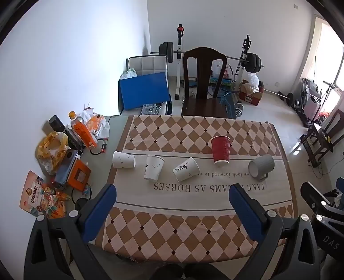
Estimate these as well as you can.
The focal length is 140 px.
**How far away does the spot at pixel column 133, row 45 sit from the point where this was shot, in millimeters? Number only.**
1267

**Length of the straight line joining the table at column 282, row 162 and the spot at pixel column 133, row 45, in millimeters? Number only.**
1746

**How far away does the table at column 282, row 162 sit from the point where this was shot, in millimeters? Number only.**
555

